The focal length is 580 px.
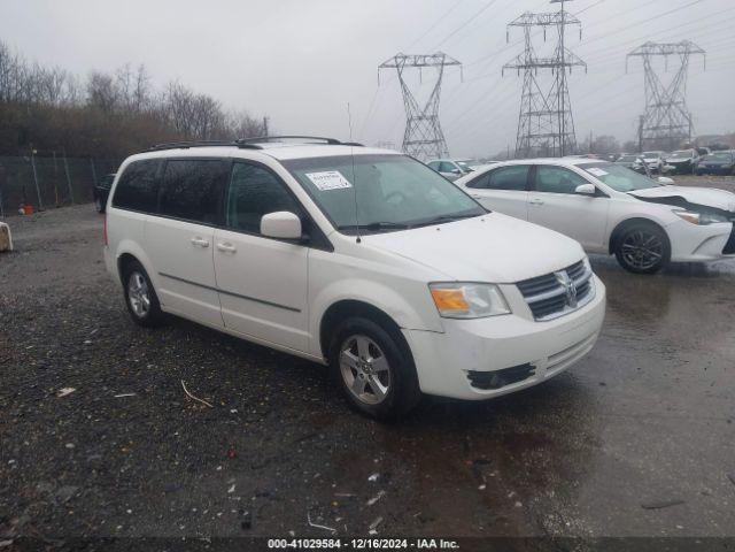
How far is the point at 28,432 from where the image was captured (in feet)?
12.6

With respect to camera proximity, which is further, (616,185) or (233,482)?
(616,185)

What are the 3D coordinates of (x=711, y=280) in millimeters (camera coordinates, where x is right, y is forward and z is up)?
(4309, 7203, -50)

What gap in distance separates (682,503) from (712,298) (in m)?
4.32

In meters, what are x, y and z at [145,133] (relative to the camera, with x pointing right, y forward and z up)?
(-14.06, 36.38, 8.97)

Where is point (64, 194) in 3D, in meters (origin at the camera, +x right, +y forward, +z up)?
(-14.19, 26.97, 3.80)

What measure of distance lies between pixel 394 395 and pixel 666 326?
336 centimetres

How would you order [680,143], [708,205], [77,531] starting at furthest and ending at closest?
[680,143] > [708,205] > [77,531]

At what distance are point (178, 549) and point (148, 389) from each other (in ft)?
6.60

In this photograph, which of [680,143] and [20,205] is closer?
[20,205]

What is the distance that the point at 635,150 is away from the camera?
7894cm

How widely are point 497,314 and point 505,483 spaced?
0.92 meters

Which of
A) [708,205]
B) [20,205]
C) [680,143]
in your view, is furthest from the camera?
[680,143]

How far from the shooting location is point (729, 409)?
3.73m

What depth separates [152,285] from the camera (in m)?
5.55

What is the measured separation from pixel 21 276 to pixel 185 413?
703 centimetres

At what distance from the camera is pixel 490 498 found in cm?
294

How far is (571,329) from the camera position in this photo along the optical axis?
11.8 feet

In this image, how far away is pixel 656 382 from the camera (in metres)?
4.21

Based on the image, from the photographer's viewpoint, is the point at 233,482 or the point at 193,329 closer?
the point at 233,482

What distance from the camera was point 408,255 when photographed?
11.5 ft

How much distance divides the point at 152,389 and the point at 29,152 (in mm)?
26725

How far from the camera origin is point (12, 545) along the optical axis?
2.75 m
